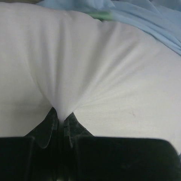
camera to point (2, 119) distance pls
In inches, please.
6.0
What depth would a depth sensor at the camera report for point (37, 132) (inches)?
3.3
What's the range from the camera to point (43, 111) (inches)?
6.6
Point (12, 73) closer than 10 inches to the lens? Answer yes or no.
yes
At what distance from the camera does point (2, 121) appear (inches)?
6.0
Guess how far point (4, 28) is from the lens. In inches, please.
6.5
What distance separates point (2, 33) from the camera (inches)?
6.5
